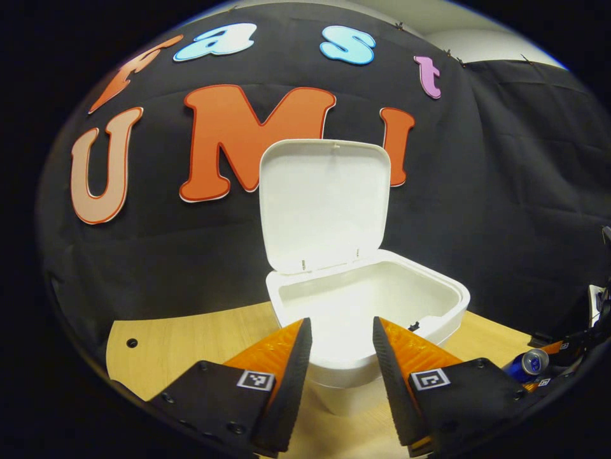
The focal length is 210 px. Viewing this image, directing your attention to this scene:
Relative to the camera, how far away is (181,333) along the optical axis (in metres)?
0.433

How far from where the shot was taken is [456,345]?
1.245 ft

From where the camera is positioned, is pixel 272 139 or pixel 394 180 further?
pixel 394 180

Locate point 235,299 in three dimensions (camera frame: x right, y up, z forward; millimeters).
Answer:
(-209, -222, 533)

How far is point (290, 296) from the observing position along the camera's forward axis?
0.291 meters

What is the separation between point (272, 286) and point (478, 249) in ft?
2.397

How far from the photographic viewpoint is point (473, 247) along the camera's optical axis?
0.568 m

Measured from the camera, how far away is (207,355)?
37.9 cm

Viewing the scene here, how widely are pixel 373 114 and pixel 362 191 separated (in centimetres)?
38.3

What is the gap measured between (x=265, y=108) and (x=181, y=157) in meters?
0.225

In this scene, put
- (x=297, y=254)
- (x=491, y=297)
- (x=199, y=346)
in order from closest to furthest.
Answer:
(x=297, y=254) → (x=199, y=346) → (x=491, y=297)

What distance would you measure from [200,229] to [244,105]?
340 mm

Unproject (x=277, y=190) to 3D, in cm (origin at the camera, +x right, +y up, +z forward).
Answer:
(-3.6, 5.6, 25.4)

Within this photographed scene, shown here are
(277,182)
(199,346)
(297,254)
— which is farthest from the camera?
(199,346)

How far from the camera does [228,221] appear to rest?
1.490 feet

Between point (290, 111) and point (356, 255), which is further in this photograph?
point (290, 111)

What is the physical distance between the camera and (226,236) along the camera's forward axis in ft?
1.524

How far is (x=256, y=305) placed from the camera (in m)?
0.576

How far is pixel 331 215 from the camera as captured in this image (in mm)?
293

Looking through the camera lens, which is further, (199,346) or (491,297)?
(491,297)

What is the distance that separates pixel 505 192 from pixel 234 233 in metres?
0.861

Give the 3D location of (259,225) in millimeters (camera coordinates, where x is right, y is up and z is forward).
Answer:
(-110, 11, 481)

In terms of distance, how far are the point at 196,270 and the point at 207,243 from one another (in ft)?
0.307
